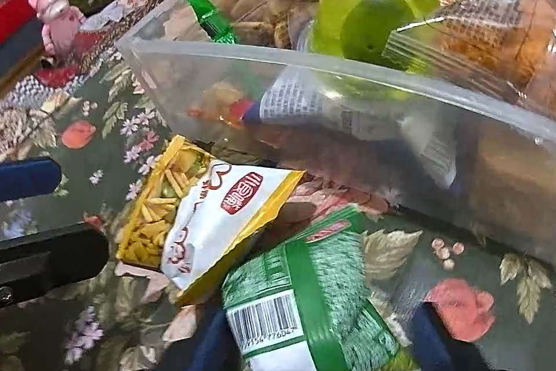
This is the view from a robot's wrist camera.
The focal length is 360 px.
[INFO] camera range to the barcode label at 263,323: 90 mm
